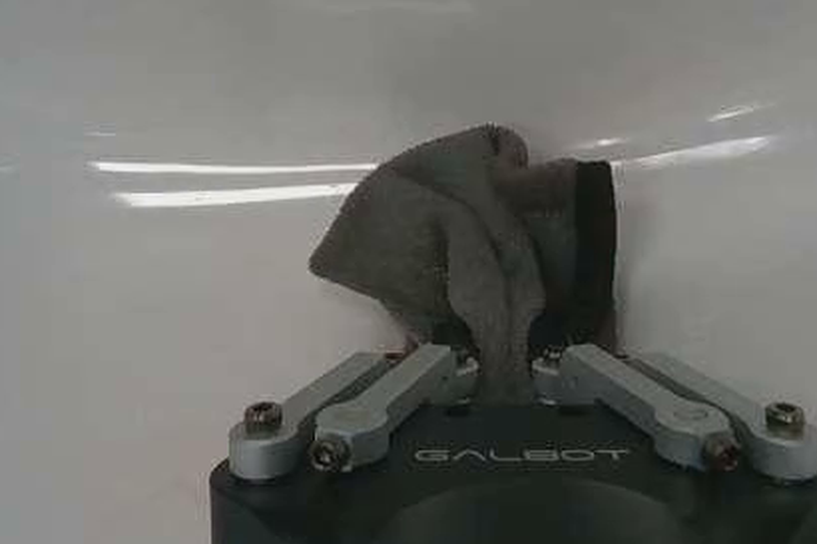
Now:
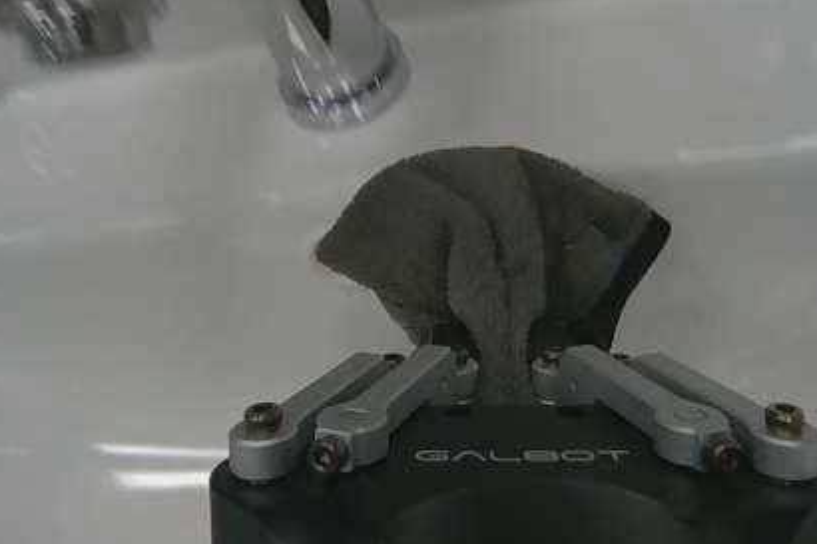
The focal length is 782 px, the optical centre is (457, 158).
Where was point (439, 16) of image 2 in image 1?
out of view
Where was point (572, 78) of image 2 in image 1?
out of view
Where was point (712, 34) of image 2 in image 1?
out of view
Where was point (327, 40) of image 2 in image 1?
out of view
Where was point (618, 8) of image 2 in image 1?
out of view
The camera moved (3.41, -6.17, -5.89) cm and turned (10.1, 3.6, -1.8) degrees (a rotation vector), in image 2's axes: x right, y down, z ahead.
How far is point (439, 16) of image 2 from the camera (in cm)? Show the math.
Same point in image 1: out of view, so can't triangulate
Depth by eye ~ 28.9 cm
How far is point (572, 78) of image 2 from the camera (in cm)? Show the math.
Same point in image 1: out of view, so can't triangulate
Depth by eye ~ 26.7 cm
